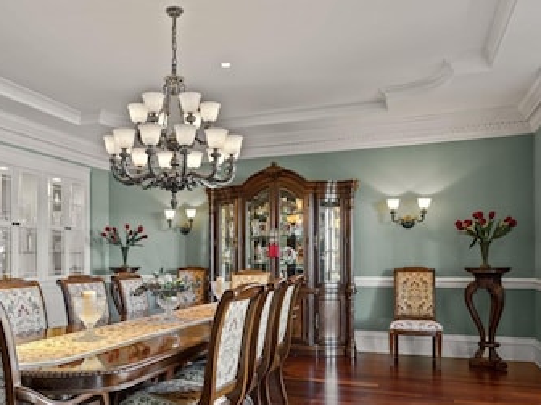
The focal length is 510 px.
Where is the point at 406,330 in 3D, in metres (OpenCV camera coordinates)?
(1.35, 1.30, 5.18)

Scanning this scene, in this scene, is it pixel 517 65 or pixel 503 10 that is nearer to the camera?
pixel 503 10

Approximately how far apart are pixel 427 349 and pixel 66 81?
15.5 feet

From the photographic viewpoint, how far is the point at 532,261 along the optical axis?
18.2 ft

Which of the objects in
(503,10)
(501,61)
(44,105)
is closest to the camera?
(503,10)

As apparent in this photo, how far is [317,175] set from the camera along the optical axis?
20.8ft

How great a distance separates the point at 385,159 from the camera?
20.0 feet

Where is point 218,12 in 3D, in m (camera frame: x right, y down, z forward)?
(-0.36, -1.25, 3.50)

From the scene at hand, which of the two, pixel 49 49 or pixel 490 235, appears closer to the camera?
pixel 49 49

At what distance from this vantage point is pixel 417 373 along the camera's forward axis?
4832 millimetres

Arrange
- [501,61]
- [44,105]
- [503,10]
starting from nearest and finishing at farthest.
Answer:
[503,10], [501,61], [44,105]

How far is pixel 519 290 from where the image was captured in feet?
18.2

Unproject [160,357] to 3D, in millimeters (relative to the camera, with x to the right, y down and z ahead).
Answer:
(-496, 697, 2188)

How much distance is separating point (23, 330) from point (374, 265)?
159 inches

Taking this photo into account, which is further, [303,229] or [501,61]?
[303,229]

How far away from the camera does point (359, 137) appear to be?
6143 mm

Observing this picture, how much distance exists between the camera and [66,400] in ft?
6.45

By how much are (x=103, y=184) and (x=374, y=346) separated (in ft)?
13.9

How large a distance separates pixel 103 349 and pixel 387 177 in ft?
14.6

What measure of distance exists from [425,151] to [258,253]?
2.20m

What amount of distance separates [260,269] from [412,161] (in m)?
2.12

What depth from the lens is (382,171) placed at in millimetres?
6097

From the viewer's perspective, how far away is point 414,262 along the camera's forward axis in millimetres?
5893
